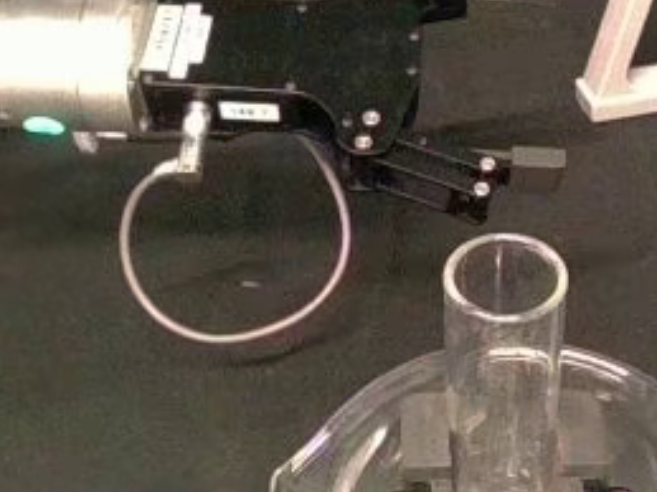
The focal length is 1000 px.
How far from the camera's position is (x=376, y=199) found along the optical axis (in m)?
0.47

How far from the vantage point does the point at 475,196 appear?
34.1 centimetres

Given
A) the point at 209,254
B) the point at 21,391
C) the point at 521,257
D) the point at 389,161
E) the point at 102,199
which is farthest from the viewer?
the point at 102,199

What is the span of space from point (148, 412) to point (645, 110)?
28.7 centimetres

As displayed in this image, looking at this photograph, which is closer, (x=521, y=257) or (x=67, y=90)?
(x=521, y=257)

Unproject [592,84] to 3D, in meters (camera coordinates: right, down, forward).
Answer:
(0.137, -0.083, 0.503)

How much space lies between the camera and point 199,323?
420 mm

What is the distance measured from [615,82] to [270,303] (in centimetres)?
21.2

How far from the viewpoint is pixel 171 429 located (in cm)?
38.3

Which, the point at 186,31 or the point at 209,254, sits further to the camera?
the point at 209,254

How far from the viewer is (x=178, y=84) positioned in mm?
346

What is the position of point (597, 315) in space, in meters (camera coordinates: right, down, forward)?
(0.111, 0.029, 0.411)

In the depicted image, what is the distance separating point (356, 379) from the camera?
391mm

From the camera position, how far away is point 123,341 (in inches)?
16.44

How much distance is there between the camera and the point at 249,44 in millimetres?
354

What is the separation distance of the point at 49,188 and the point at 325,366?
184 millimetres

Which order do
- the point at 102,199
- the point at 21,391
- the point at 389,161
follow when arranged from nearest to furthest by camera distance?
the point at 389,161 → the point at 21,391 → the point at 102,199

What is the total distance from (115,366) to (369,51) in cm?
16.0

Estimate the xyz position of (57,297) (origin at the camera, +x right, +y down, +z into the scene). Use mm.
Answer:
(-113, 21, 440)

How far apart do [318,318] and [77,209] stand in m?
0.14

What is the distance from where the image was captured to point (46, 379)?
40.7 cm
